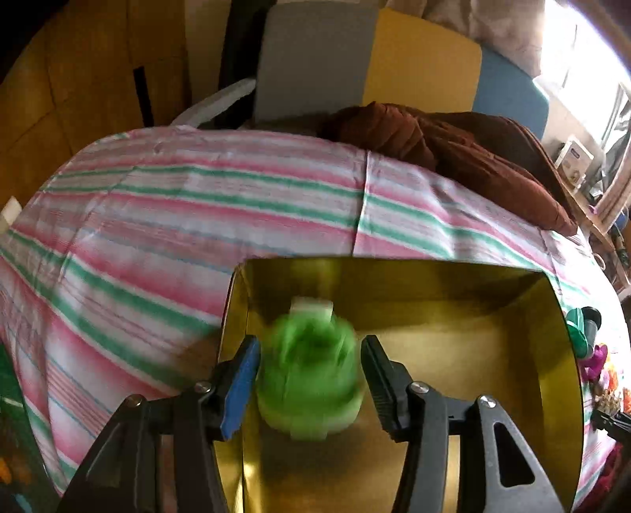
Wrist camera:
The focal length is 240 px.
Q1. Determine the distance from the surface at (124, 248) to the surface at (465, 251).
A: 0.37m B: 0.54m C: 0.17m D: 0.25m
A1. A

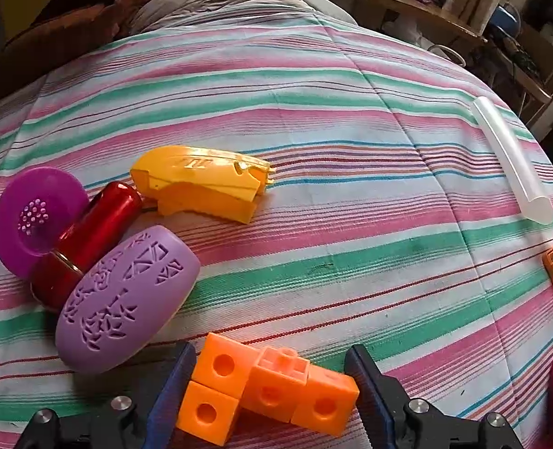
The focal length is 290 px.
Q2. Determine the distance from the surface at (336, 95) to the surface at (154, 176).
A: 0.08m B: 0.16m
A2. B

